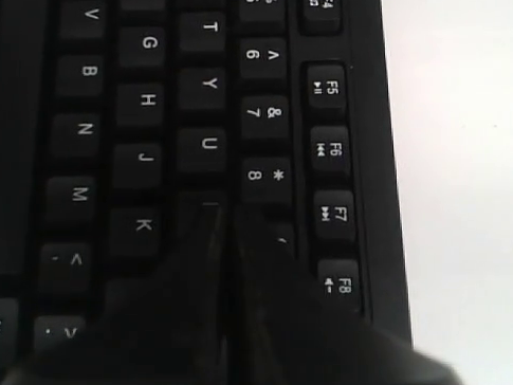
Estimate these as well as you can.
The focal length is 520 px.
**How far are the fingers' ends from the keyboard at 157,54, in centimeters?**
7.4

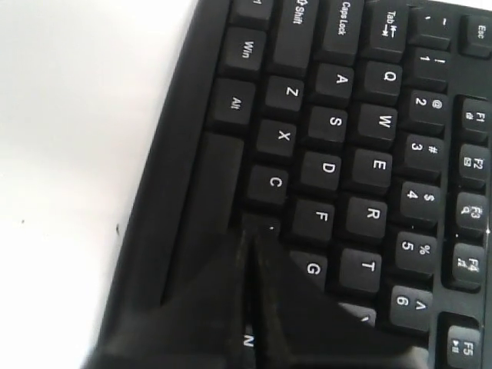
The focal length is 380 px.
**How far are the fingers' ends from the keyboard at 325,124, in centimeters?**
6.7

